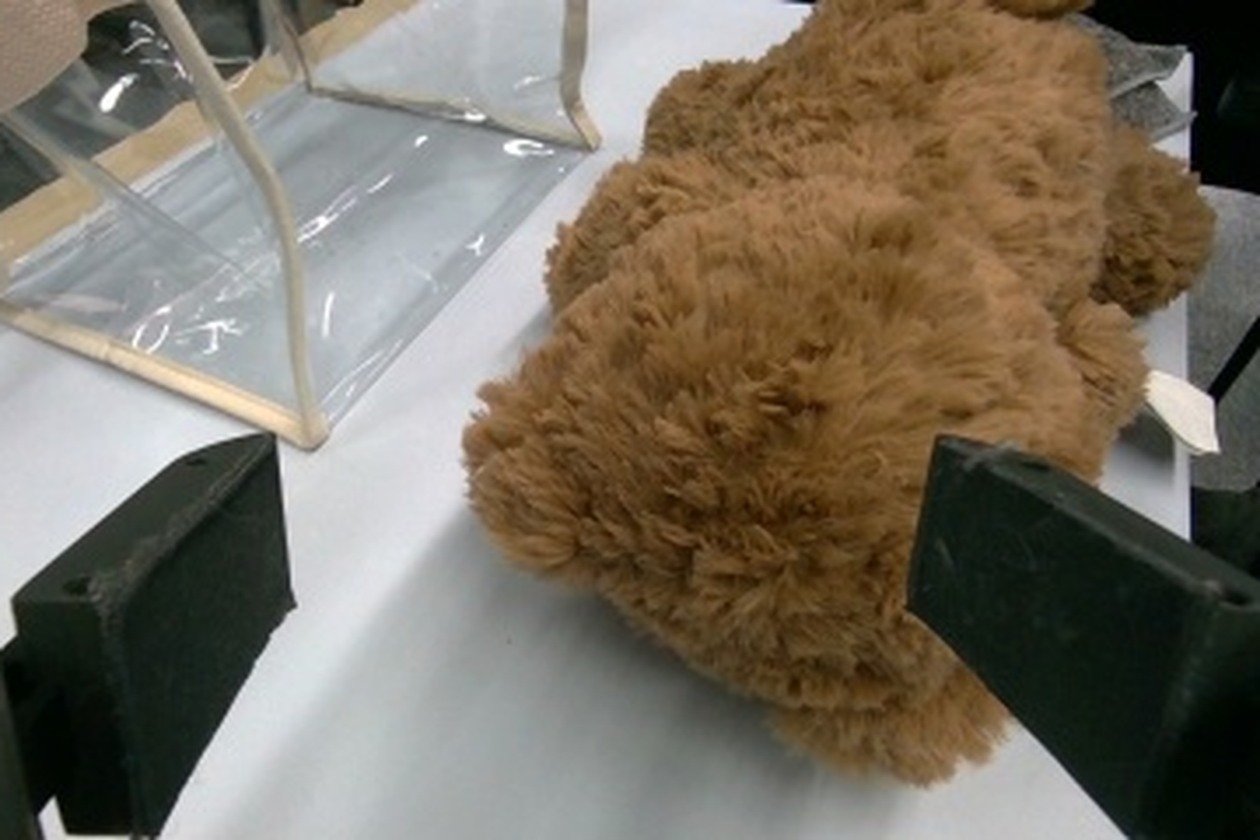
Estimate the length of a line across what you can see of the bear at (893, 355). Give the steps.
True size ≈ 17.1 cm
Edges: (574, 218), (1107, 448)
Size in pixels = √((1107 − 574)² + (448 − 218)²) = 581 px
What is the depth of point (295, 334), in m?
0.27
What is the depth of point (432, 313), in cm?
34.1
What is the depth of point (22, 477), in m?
0.29
